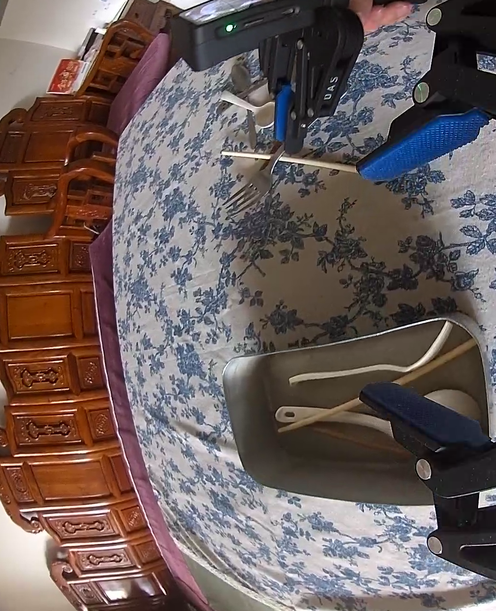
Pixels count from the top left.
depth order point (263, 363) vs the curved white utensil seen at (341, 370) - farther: point (263, 363)
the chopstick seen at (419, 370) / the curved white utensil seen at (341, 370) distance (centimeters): 6.6
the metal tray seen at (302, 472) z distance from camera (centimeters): 23.3
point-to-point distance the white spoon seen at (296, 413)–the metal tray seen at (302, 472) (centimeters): 5.7
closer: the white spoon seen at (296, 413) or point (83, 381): white spoon seen at (296, 413)
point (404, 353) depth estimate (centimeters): 19.4
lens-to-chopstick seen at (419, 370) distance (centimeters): 18.5
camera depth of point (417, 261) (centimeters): 18.4
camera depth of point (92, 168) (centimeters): 67.1
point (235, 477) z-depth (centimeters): 34.6
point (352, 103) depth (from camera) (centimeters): 20.7
